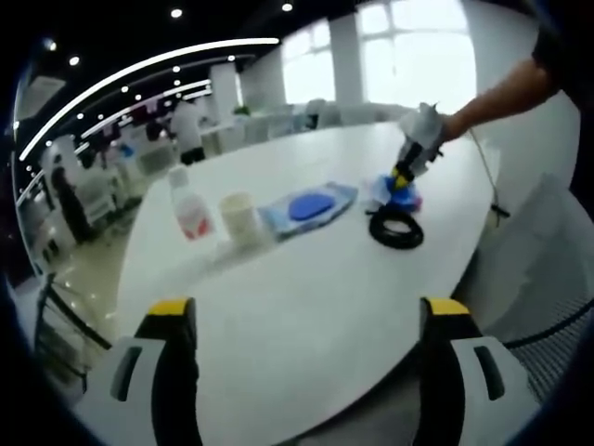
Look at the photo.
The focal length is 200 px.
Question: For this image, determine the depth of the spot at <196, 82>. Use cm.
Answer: Approx. 407.4 centimeters

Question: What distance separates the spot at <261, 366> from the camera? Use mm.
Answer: Approx. 177 millimeters

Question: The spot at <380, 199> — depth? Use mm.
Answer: Approx. 384 millimeters

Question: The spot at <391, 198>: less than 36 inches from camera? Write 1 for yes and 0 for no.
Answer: 1

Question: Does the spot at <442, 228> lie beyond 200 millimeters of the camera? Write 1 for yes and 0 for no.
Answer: 1

